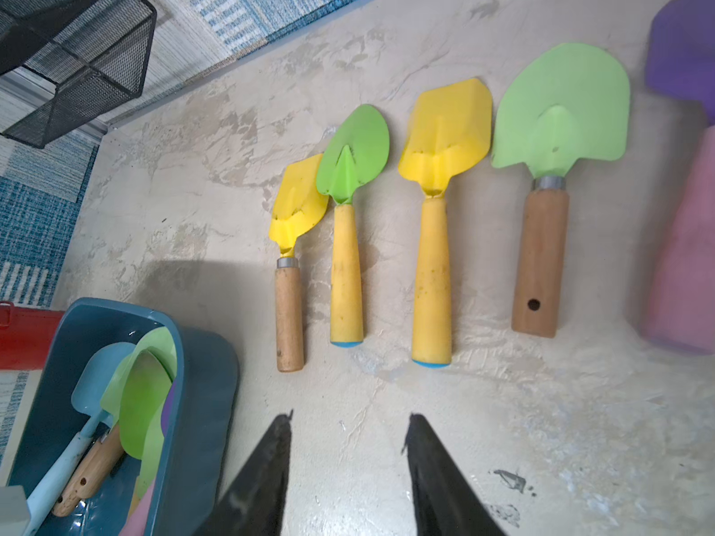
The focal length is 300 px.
Question: Along the viewing direction, how far away is the surface at (78, 478)?
A. 0.438 metres
B. 0.617 metres
C. 0.310 metres
Answer: C.

Question: Need depth of the surface at (466, 70) from the camera.
A. 0.528 metres
B. 0.248 metres
Answer: B.

Question: Give the depth of the surface at (131, 458) relative to the camera.
A. 0.233 metres
B. 0.166 metres
C. 0.457 metres
D. 0.326 metres
Answer: D.

Question: Which is further off, the surface at (209, 93) or the surface at (475, 150)?
A. the surface at (475, 150)
B. the surface at (209, 93)
Answer: B.

Question: Tell me whether the surface at (77, 65) is closer to the camera than the surface at (488, 397).
A. Yes
B. No
Answer: B.

